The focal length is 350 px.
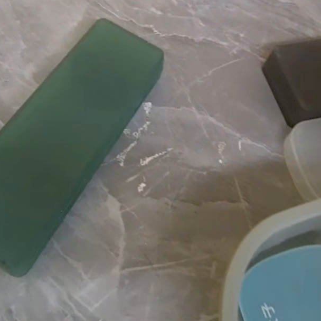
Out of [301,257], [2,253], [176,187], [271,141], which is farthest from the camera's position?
[271,141]

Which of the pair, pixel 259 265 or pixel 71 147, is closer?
pixel 259 265

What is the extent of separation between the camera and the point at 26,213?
228 mm

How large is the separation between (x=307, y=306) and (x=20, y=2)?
1.106ft

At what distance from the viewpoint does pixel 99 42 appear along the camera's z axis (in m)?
0.292

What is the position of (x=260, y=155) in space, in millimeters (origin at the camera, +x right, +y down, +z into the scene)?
(83, -4, 297)

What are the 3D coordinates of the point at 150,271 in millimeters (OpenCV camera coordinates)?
(-7, 71, 247)

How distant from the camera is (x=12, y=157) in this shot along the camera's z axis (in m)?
0.241

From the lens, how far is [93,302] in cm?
23.5

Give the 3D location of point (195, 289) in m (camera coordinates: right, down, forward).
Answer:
(0.023, 0.082, 0.246)

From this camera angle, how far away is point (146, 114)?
30.0cm

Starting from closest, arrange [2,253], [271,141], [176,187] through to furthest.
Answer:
[2,253] → [176,187] → [271,141]

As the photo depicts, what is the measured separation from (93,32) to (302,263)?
0.755ft

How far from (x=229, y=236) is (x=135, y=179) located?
81mm

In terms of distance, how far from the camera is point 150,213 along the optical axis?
0.867 feet

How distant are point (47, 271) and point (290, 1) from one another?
1.153 feet

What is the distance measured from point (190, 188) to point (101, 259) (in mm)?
83

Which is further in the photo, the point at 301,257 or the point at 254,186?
the point at 254,186

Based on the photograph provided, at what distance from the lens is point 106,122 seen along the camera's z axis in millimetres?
263

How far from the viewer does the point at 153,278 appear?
0.805 feet

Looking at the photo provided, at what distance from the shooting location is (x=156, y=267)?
24.9cm

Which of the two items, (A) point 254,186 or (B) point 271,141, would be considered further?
(B) point 271,141

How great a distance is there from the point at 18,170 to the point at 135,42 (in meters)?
0.139
